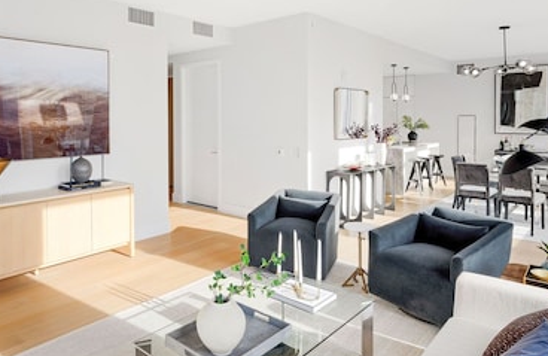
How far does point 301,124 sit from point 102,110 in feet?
8.26

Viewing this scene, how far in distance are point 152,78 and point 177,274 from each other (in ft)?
8.00

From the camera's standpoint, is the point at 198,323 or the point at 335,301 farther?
the point at 335,301

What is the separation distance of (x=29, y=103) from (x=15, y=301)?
182 centimetres

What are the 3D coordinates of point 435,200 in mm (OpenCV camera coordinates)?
(2864, 357, 8022)

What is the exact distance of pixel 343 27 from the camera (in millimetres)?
6215

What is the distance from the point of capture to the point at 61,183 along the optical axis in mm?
4302

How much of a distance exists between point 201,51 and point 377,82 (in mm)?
3043

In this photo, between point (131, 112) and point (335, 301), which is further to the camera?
point (131, 112)

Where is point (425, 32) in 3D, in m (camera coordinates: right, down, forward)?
(2.43, -2.39, 6.92)

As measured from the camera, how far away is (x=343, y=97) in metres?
6.26

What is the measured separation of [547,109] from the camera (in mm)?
9414

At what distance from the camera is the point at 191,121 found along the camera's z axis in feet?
22.9

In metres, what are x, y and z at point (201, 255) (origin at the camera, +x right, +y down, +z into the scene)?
(-0.80, 0.82, 4.63)

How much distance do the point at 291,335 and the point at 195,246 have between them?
272 cm

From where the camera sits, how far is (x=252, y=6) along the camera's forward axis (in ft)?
16.4

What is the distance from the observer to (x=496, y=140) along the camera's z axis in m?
10.1

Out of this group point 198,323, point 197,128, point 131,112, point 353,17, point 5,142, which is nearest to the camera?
point 198,323

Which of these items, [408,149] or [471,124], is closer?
[408,149]

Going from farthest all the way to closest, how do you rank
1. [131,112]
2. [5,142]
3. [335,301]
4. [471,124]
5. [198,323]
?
[471,124]
[131,112]
[5,142]
[335,301]
[198,323]

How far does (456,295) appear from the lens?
261 centimetres

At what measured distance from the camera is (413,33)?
23.0 ft

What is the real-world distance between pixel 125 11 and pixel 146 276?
298 centimetres
